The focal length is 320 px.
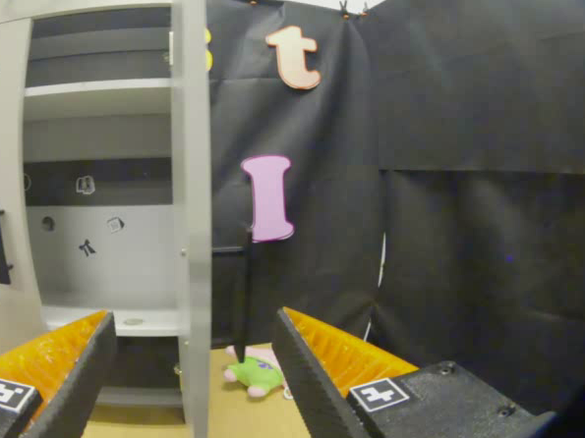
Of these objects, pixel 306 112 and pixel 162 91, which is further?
pixel 306 112

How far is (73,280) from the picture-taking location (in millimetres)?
691

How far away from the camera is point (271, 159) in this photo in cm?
104.7

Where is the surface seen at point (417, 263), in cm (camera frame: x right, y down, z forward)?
(49.9, 19.7, 115.6)

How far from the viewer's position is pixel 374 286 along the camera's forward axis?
4.435 ft

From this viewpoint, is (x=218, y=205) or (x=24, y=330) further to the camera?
(x=218, y=205)

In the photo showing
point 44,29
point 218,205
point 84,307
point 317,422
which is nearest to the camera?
point 317,422

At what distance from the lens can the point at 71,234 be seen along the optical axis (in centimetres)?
66.9

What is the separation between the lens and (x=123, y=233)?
726 millimetres

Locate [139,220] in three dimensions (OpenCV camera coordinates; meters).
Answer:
(-0.389, 0.008, 0.736)

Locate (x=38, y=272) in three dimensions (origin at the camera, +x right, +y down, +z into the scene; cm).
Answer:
(-67.4, 18.9, 64.5)

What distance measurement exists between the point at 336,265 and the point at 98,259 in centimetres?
88.8

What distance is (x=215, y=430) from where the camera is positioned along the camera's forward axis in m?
0.596

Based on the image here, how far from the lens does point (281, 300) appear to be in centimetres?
120.8

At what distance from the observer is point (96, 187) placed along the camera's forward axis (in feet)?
2.209

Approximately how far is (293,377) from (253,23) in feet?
4.162

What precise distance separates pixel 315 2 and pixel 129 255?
1.370m

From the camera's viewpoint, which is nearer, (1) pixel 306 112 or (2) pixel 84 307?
(2) pixel 84 307

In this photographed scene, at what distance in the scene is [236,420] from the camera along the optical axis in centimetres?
64.6

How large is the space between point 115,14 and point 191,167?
44.8cm

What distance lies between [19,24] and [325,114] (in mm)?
1026

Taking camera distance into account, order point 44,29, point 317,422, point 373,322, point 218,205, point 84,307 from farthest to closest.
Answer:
point 373,322 → point 218,205 → point 84,307 → point 44,29 → point 317,422

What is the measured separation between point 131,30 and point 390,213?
113.5 cm
